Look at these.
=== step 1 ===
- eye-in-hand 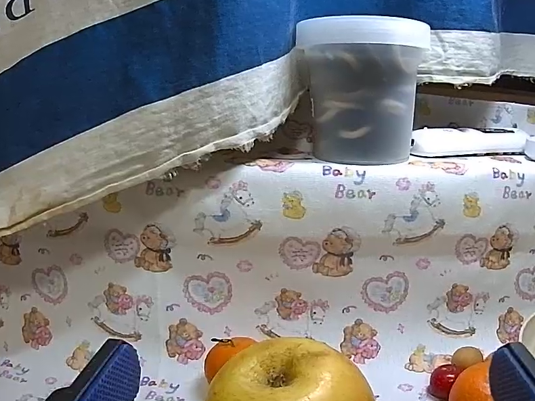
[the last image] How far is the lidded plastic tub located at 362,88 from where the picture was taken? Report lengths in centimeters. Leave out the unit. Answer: 27.9
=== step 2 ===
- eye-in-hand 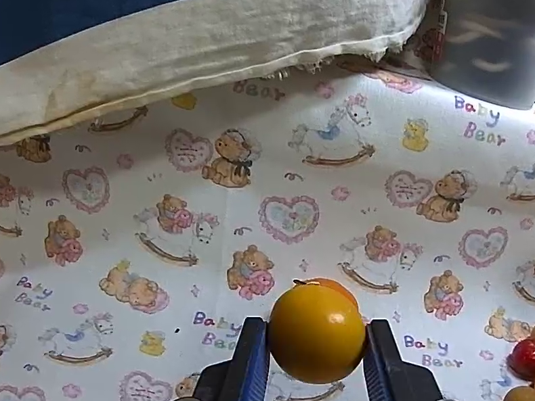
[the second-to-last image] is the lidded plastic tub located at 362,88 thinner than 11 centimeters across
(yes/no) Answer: yes
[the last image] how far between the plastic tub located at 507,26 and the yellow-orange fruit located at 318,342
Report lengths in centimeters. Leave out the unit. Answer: 21.1
